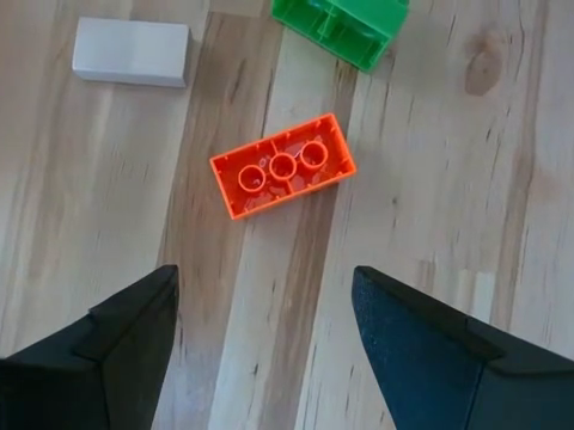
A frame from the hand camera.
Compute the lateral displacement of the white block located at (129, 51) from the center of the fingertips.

Left: 6.7 cm

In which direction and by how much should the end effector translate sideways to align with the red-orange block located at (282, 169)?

Right: 1.2 cm

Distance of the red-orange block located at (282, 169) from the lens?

19.3 cm

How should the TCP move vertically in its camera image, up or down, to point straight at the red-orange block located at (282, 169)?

Up

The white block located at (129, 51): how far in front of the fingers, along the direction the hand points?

12.3 cm

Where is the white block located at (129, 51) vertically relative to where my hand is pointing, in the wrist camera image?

Up: 6.9 cm

